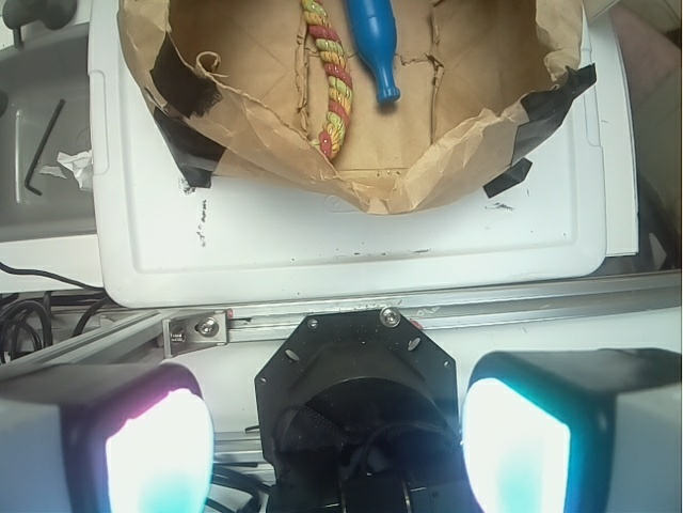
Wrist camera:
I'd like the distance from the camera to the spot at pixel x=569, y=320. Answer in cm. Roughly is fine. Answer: 27
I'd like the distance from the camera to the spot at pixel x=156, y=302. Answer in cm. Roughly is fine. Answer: 28
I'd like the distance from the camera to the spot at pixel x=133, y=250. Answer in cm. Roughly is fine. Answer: 28
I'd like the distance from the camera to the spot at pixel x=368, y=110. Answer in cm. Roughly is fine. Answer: 28
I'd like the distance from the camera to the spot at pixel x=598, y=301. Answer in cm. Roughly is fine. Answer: 27
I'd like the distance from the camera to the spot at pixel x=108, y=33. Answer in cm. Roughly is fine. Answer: 28
